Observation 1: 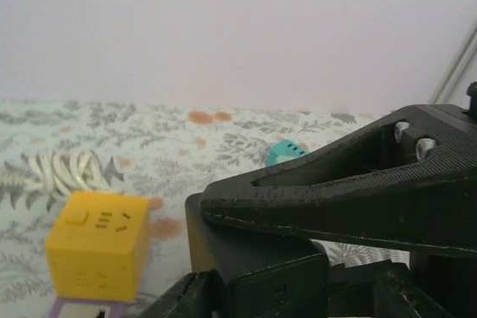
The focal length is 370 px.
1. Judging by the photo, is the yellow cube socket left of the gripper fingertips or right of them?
left
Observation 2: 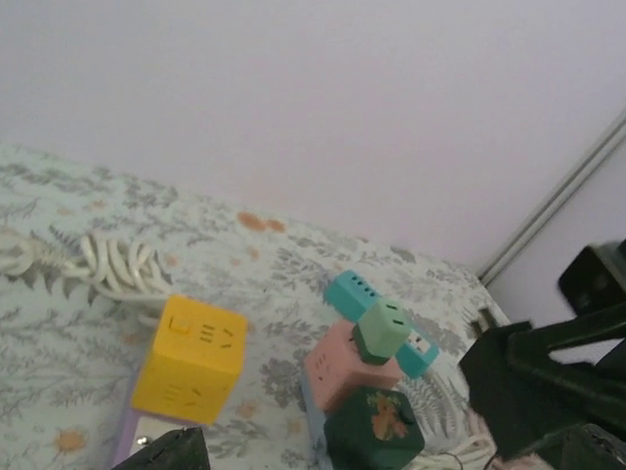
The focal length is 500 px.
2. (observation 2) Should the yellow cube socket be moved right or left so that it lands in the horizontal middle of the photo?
right
